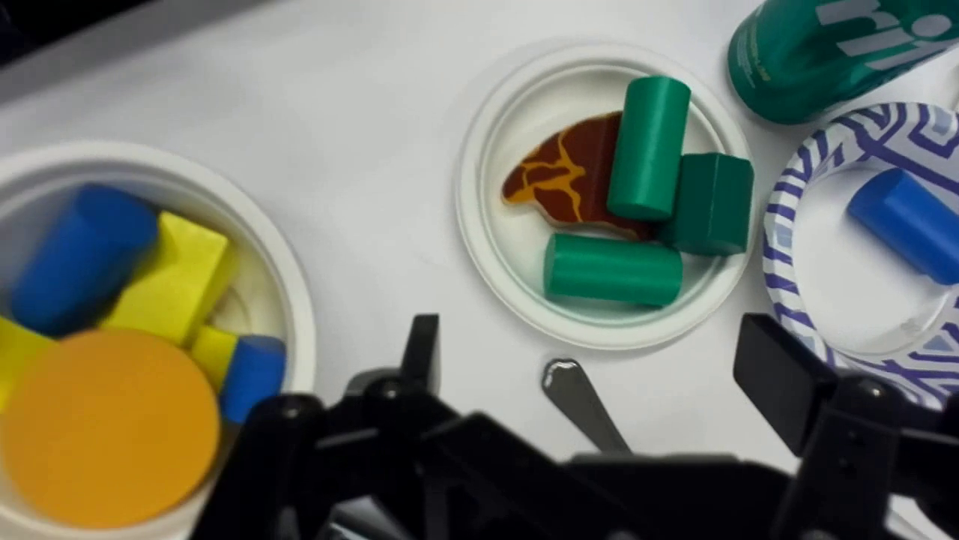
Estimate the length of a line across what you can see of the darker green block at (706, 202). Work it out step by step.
Actual size ≈ 3.4 cm
Endpoints: (676, 198), (750, 210)
Size in pixels = √((750 − 676)² + (210 − 198)²) = 75 px
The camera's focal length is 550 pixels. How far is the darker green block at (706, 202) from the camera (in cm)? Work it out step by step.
Distance = focal length × actual size / size in pixels = 550 × 3.4 / 75 = 24.9 cm
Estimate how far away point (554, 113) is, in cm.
28.5
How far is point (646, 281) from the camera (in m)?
0.26
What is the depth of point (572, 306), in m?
0.28
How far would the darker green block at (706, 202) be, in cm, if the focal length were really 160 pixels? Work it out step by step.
Distance = focal length × actual size / size in pixels = 160 × 3.4 / 75 = 7.3 cm
